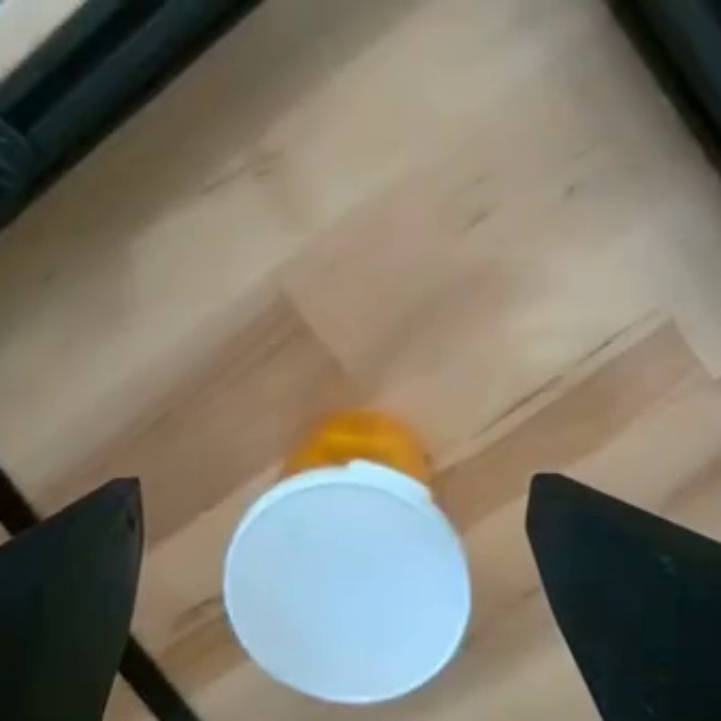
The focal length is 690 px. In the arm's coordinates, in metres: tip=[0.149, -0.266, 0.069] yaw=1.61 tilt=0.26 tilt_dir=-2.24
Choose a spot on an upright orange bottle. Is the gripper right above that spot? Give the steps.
Upright orange bottle: at (350, 577)
Where the gripper would land: (353, 474)
Error right in the picture ≈ 0.000 m
Error up in the picture ≈ -0.019 m
Picture right, in the arm's axes = (cos(yaw), sin(yaw)) = (cos(1.61), sin(1.61)) = (-0.039, 0.999)
Picture up, in the arm's axes = (-sin(yaw), cos(yaw)) = (-0.999, -0.039)
Move = error right · picture right + error up · picture up = 0.000 · (-0.039, 0.999) + (-0.019) · (-0.999, -0.039) = (0.019, 0.001) m
Target = tip + move = (0.149, -0.266) + (0.019, 0.001) = (0.168, -0.265) m
Length of the move = √(0.019² + 0.001²) = 0.019 m
Lined up (within 0.02 m)? 0.019 < 0.02, so yes
